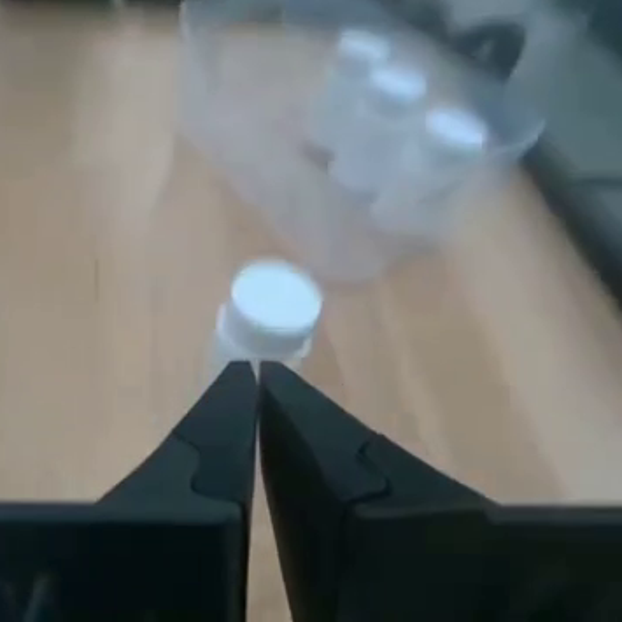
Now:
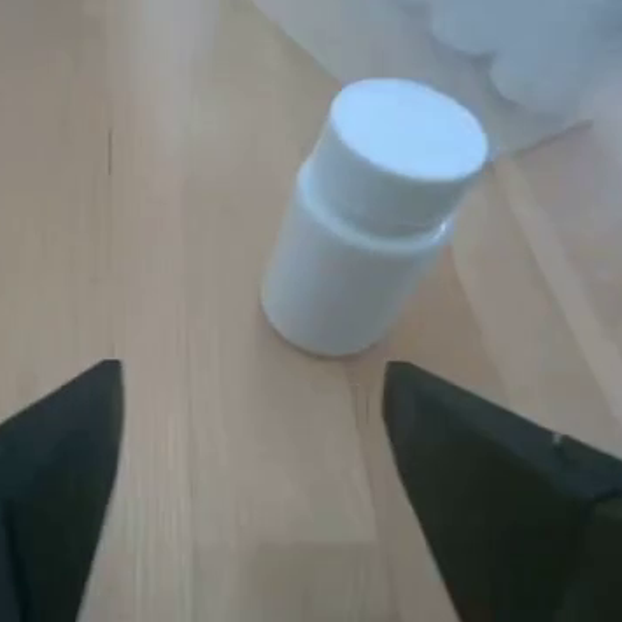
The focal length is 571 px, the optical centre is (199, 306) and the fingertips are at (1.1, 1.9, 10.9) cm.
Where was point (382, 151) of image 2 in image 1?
[261, 314]
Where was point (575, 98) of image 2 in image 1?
[426, 228]
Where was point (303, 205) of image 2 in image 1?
[220, 337]
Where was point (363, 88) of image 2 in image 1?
[253, 274]
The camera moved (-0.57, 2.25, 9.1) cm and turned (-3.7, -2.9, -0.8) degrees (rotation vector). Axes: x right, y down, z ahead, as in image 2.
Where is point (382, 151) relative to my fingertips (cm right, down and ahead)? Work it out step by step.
In image 1: (261, 314)
Lens distortion: small
Without the rotation = (261, 314) rotated by (3.7, 2.9, 0.8) degrees = (291, 278)
Shift in y = 278 - 151 = 127 px
Pixels from centre = 278 - 306 = -28 px
Depth = (focal length × move down - pixels from centre × move ahead) / shift = (571 × 2.25 - (-28) × 9.1) / 127 = (1284.75 - (-254.8)) / 127 = 1539.55 / 127 = 12.1 cm
Right of the camera = (x - centre x) × depth / focal length = (382 - 199) × 12.1 / 571 = 3.9 cm
Down from the camera = (y - centre y) × depth / focal length = (151 - 306) × 12.1 / 571 = -3.3 cm
Offset = (right, down, depth) - fingertips = (3.9, -3.3, 12.1) - (1.1, 1.9, 10.9) = (2.8, -5.2, 1.2) cm
Would the fingertips close on that exact spot? no
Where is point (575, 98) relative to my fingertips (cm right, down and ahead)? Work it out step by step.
In image 1: (426, 228)
Lens distortion: small
Without the rotation = (426, 228) rotated by (3.7, 2.9, 0.8) degrees = (464, 191)
Shift in x = 464 - 575 = -111 px
Pixels from centre = 464 - 199 = 265 px
Depth = (focal length × move right - pixels from centre × move ahead) / shift = (571 × (-0.57) - 265 × 9.1) / (-111) = (-325.47 - 2411.5) / (-111) = -2736.97 / (-111) = 24.7 cm
Right of the camera ≈ 16.5 cm
Down from the camera ≈ -9.1 cm
Offset = (right, down, depth) - fingertips = (16.5, -9.1, 24.7) - (1.1, 1.9, 10.9) = (15.4, -11.0, 13.8) cm
Would the fingertips close on that exact spot? no
